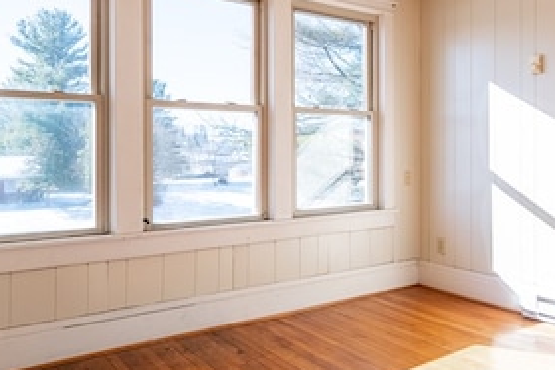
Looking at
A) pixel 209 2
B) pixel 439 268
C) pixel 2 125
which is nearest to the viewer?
pixel 2 125

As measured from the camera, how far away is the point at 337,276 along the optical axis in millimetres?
4193

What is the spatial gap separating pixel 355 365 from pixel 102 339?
1473mm

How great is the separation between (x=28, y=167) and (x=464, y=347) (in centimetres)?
272

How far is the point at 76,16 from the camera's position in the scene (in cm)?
312

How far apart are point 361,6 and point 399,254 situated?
2.13 m

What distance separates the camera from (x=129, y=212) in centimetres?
323

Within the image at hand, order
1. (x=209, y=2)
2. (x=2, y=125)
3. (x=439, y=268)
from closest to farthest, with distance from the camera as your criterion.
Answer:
1. (x=2, y=125)
2. (x=209, y=2)
3. (x=439, y=268)

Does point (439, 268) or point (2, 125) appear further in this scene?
point (439, 268)

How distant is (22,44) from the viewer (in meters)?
2.96

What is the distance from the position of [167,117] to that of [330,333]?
1755mm

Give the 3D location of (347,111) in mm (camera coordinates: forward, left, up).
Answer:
(4265, -589, 609)

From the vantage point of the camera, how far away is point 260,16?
3.81 m

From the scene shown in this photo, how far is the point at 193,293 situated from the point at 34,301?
3.07ft

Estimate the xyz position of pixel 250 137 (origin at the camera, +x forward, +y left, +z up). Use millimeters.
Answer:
(3838, 179, 355)

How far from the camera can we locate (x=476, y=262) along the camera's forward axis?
416 cm

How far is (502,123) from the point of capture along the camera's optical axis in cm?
388

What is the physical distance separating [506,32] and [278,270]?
2.45m

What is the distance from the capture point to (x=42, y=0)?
9.89ft

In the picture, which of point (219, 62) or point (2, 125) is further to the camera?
point (219, 62)

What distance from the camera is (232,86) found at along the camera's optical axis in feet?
12.3

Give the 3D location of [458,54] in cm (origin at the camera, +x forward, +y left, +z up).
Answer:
(420, -150, 108)
